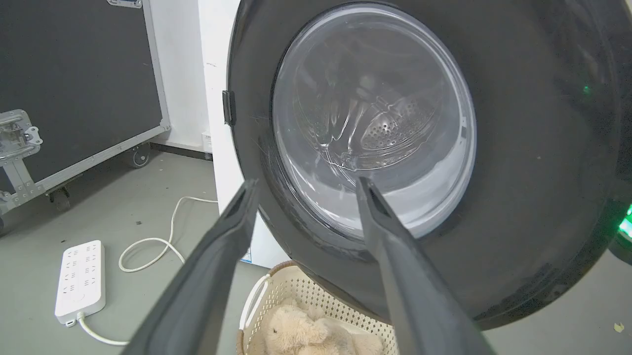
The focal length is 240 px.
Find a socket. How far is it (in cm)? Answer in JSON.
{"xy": [82, 275], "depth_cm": 60.4}
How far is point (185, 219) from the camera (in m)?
0.851
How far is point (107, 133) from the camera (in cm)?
90.3
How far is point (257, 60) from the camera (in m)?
0.398
